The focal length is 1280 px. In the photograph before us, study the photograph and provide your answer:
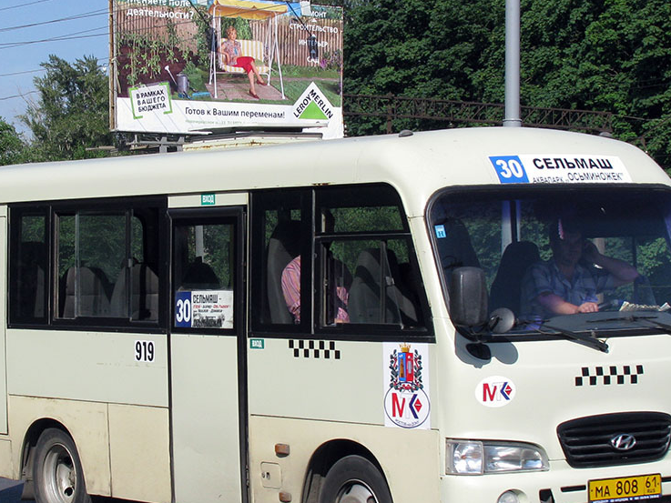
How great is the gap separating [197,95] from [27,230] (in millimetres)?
25739

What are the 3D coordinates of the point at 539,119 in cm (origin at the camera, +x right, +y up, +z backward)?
(783, 507, -4932)

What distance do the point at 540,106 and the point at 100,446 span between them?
4159 centimetres

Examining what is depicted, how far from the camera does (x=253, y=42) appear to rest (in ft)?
122

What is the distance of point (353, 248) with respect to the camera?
782 centimetres

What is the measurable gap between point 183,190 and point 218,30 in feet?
93.3

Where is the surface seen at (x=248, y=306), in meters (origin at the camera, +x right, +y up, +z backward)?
(-0.58, -0.36, -8.47)

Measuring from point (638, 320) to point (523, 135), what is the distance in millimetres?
1348

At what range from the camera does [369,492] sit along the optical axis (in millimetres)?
7574

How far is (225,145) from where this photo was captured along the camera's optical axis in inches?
387

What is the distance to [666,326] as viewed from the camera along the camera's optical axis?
24.8ft

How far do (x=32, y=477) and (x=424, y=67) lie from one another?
51.3 metres

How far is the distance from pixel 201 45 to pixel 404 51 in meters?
25.2

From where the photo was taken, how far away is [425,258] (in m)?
7.26

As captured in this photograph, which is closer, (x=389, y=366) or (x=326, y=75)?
(x=389, y=366)

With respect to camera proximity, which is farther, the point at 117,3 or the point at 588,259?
the point at 117,3

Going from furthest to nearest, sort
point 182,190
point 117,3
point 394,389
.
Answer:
point 117,3 → point 182,190 → point 394,389

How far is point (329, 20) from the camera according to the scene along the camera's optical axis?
127ft

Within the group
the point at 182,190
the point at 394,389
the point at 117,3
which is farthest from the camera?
the point at 117,3

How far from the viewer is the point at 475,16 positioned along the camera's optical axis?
5958cm

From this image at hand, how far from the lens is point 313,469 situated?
7960mm

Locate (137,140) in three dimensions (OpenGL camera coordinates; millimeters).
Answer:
(-5486, 3069, -35443)

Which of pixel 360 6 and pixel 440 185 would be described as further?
pixel 360 6
